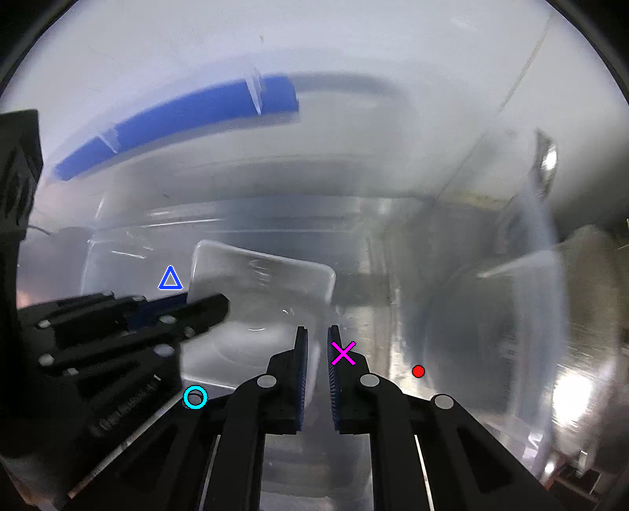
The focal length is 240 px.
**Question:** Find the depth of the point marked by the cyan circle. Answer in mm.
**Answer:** 67

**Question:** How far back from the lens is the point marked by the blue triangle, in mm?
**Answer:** 189

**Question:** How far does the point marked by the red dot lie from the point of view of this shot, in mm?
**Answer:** 158

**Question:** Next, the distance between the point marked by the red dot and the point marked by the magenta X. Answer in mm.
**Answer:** 97

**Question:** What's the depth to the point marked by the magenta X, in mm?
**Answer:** 100

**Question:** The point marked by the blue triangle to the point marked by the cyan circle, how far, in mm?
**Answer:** 155

